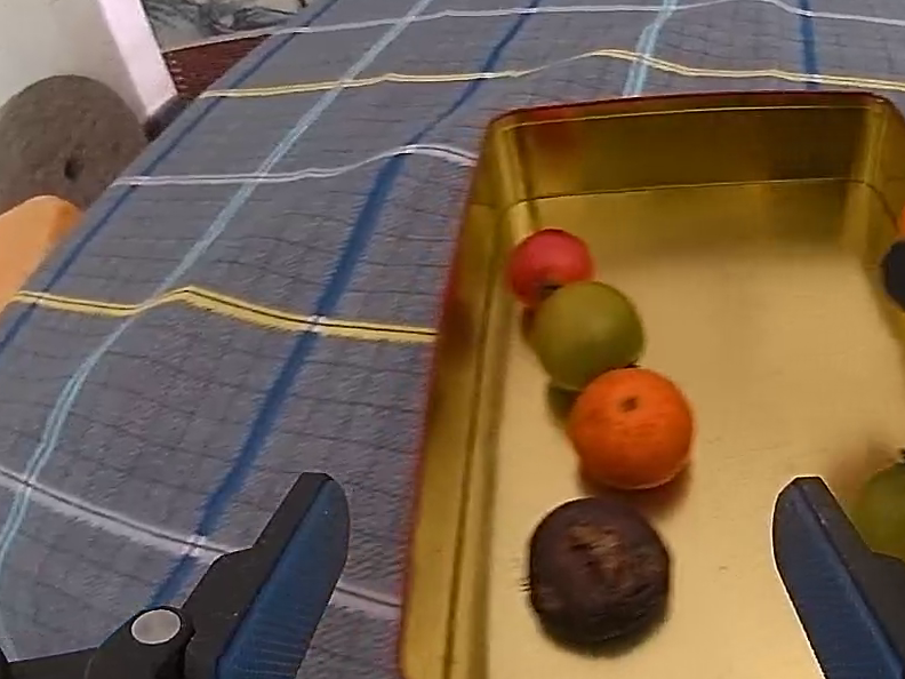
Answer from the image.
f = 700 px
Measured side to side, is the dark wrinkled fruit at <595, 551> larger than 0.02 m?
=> Yes.
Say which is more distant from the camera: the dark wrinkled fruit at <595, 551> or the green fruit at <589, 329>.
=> The green fruit.
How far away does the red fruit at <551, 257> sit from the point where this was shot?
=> About 0.248 m.
